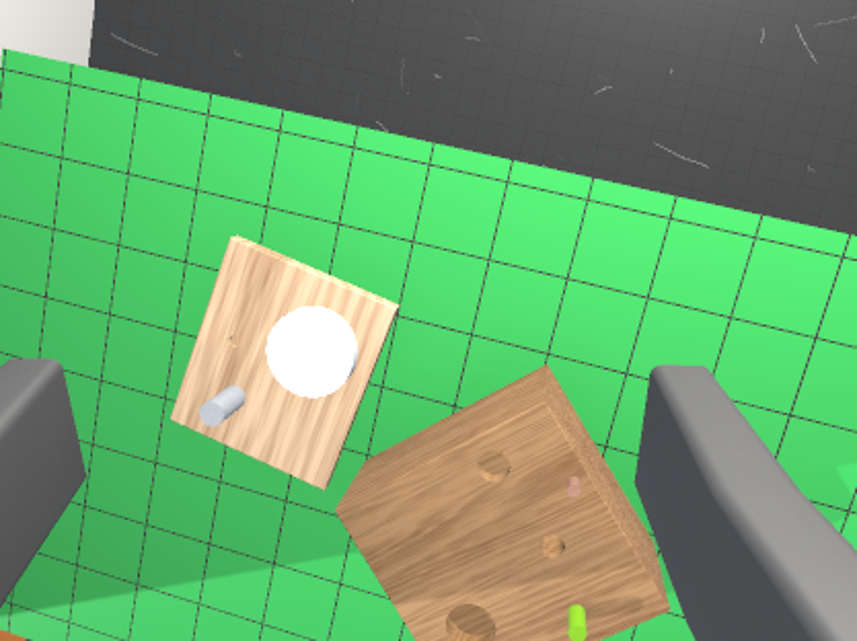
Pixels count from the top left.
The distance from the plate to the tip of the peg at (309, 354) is 1 centimeter.
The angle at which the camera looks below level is 74 deg.
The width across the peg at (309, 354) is 5 centimeters.
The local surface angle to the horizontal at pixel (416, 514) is 0 deg.
